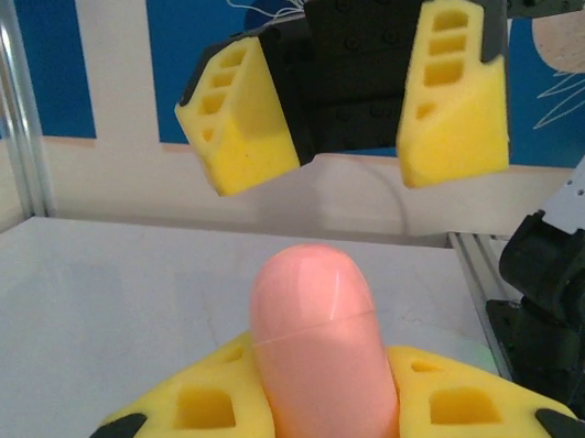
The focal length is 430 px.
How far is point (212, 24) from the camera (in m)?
0.653
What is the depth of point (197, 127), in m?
0.143
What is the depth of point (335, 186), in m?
0.722
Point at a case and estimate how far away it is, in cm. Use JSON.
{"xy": [323, 349], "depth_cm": 6.3}
